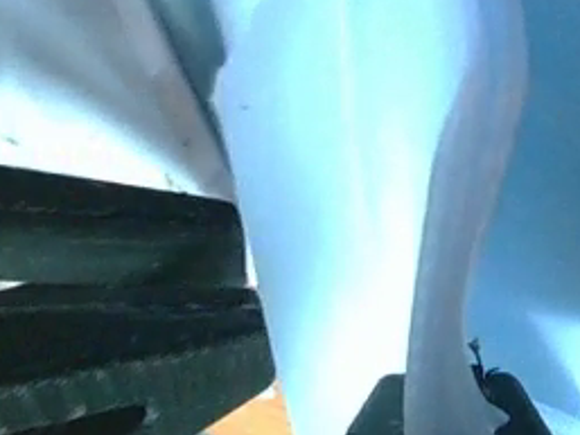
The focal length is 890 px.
camera-to-point (400, 136) distance (centimetres): 8.4
estimated depth of point (479, 113) (centimetres): 7.3
depth reading for point (267, 210) (centimetres): 10.5
camera-to-point (93, 98) distance (centimetres): 12.9
3D distance between point (400, 136) and point (267, 210) (centimetres): 2.6
proximity winner point (132, 41) vs point (278, 34): point (278, 34)
point-to-point distance point (278, 34)–point (132, 41) (centimetres): 2.8
